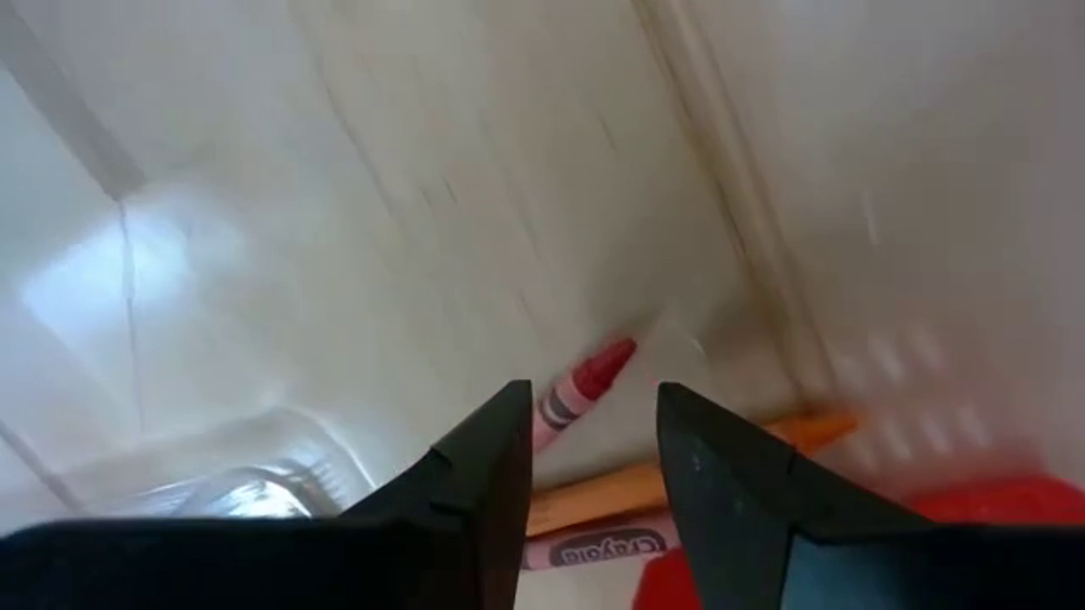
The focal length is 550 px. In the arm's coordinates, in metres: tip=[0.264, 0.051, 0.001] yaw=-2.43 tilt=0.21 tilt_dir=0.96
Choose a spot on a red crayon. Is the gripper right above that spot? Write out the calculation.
Red crayon: at (580, 385)
Spot straight below the gripper: (601, 392)
Error right in the image ~ -0.004 m
Error up in the image ~ 0.001 m
Image right, in the arm's axes = (cos(yaw), sin(yaw)) = (cos(-2.43), sin(-2.43)) = (-0.757, -0.653)
Image up, in the arm's axes = (-sin(yaw), cos(yaw)) = (0.653, -0.757)
Move = error right * image right + error up * image up = -0.004 * (-0.757, -0.653) + 0.001 * (0.653, -0.757) = (0.004, 0.002) m
Target = tip + move = (0.264, 0.051) + (0.004, 0.002) = (0.268, 0.053) m
Length of the move = sqrt(0.004**2 + 0.002**2) = 0.004 m
Lined up (within 0.02 m)? 0.004 < 0.02, so yes
